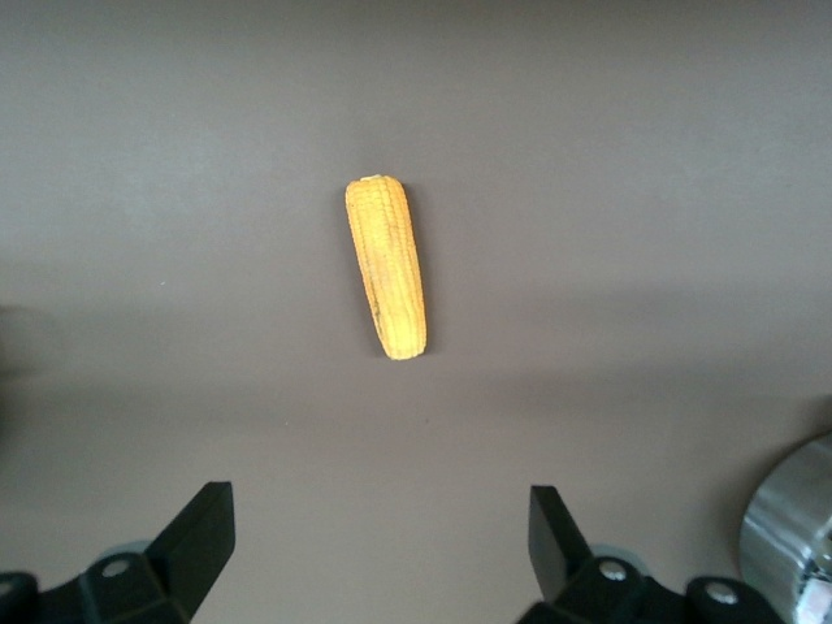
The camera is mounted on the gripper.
* **the corn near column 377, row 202 horizontal offset from tool tip:** 20 mm to the left
* **Fingers up or down in cam image for the corn:** Up
* **the corn distance along gripper axis:** 249 mm
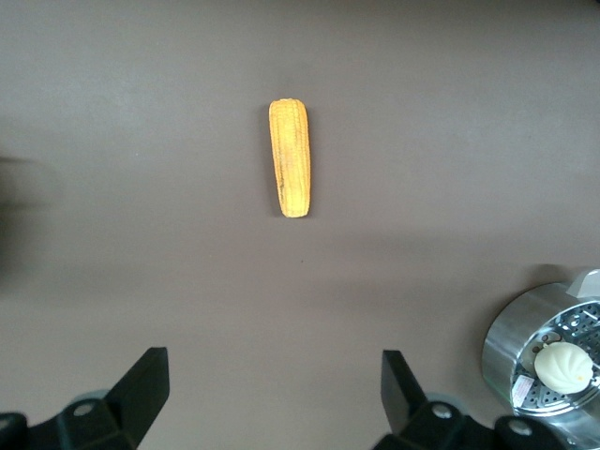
* **Fingers up or down in cam image for the corn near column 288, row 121:** Up
* **the corn distance along gripper axis:** 314 mm
